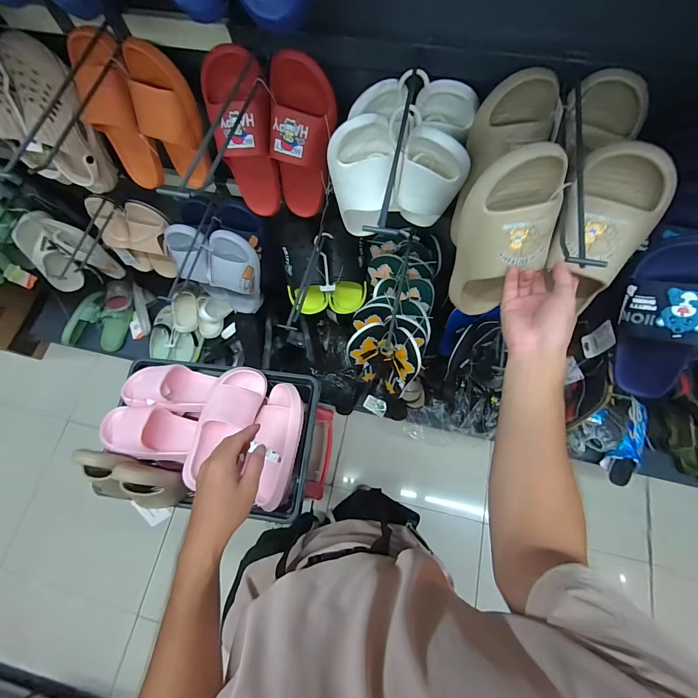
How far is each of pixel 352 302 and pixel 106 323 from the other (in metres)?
1.267

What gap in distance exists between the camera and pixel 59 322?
1.846 m

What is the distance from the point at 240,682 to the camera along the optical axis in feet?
0.837

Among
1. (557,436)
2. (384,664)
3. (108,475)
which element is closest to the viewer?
(384,664)

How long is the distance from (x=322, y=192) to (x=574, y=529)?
2.218 feet

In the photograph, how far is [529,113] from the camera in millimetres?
525

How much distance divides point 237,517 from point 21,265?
1.318 m

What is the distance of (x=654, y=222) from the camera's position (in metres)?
0.421

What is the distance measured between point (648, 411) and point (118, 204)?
6.088ft

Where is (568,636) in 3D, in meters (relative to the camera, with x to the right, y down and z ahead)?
(0.158, 0.208, 0.252)

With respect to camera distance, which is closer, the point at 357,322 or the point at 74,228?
the point at 357,322

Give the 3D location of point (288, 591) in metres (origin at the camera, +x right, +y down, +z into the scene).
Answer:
(-0.064, 0.259, 0.372)

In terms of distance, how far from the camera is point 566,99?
49.2 cm

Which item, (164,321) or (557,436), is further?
(164,321)

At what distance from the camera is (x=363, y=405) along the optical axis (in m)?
1.417

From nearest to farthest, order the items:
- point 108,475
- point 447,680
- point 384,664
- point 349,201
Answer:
1. point 447,680
2. point 384,664
3. point 349,201
4. point 108,475

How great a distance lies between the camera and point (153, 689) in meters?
0.339

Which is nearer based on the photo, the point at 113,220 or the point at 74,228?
the point at 113,220

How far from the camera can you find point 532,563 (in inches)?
14.76

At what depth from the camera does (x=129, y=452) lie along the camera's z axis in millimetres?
746

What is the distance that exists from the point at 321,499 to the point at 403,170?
1.297 meters

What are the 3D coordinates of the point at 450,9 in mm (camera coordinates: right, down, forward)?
(267, -895, 918)

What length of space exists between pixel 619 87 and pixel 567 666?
25.45 inches
